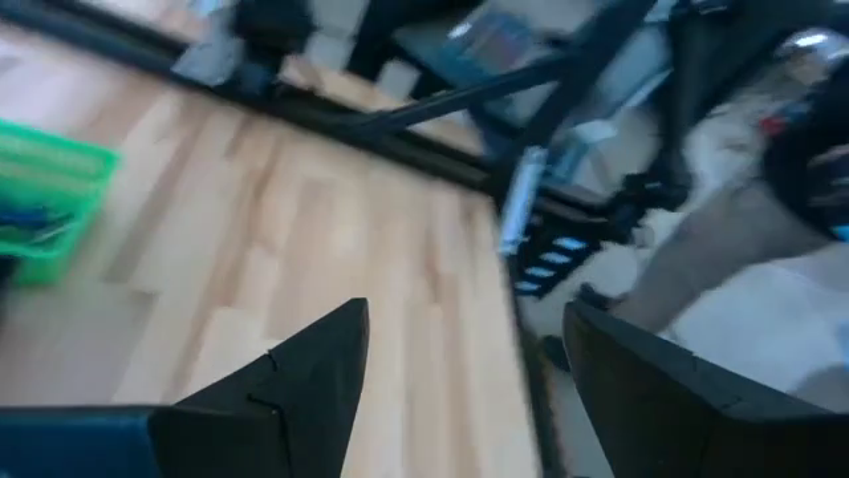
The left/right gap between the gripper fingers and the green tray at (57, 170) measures 32 cm left.
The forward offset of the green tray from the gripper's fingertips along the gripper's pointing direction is 26 cm.
